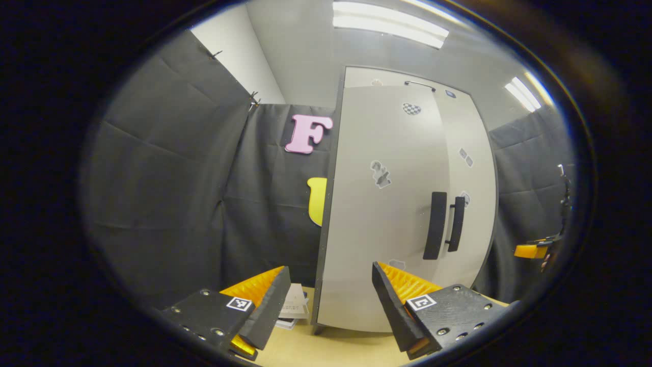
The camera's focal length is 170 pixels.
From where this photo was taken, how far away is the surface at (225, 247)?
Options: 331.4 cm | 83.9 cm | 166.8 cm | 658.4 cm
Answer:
83.9 cm
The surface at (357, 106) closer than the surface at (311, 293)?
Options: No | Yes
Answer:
Yes
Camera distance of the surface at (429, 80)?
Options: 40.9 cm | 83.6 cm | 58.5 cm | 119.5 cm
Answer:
40.9 cm
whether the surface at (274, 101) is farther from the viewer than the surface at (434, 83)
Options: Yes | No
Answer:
Yes
